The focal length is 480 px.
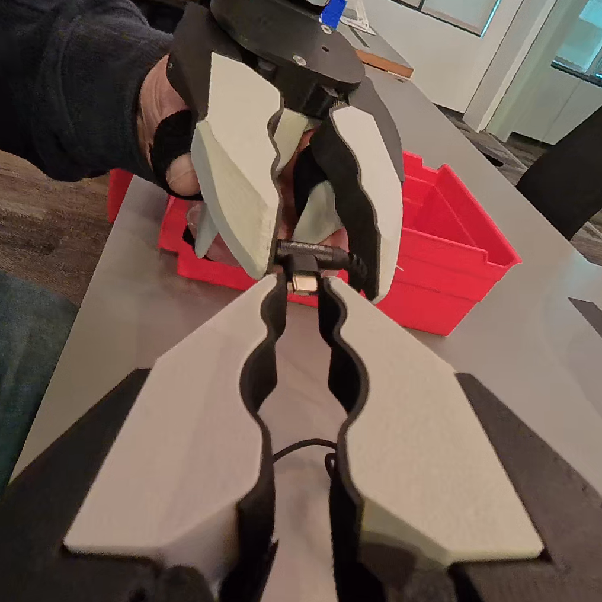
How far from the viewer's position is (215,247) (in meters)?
0.245

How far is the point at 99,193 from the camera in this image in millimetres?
1828

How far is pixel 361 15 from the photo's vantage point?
2191 mm

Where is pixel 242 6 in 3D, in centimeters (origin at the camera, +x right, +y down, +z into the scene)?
(-2.4, -12.0, 20.4)

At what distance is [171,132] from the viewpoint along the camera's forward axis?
0.188 m

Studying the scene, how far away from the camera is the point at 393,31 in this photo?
4.766 metres

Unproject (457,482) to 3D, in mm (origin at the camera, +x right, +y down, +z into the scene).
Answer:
(24, 28, 71)

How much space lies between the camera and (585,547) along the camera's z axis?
0.204 feet

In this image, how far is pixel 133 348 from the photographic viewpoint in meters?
0.330

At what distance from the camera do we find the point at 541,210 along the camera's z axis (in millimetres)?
1276

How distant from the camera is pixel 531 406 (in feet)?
1.394
